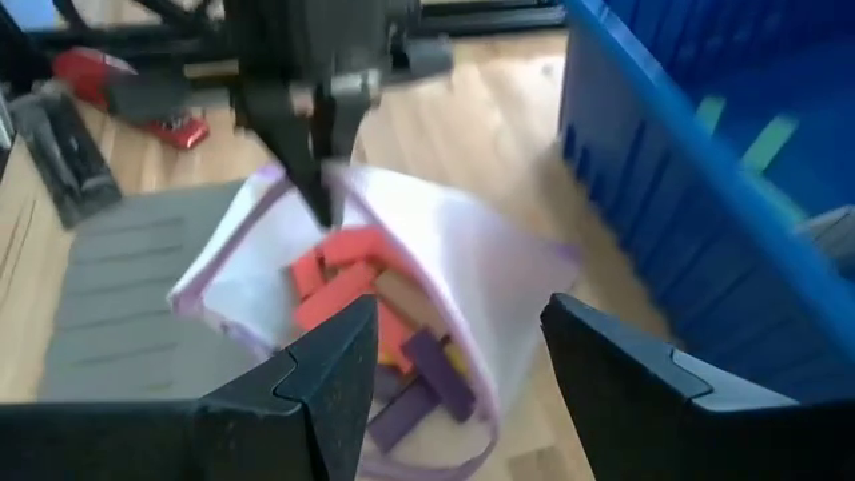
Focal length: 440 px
Q: Distance and direction, both horizontal and vertical, from the gripper's aim to the purple block seen at (422, 348)?
A: I'd say 0.6 inches to the left and 5.2 inches down.
Q: find the forward offset of the purple block seen at (422, 348) from the fingertips along the tool axis
A: 7.1 inches.
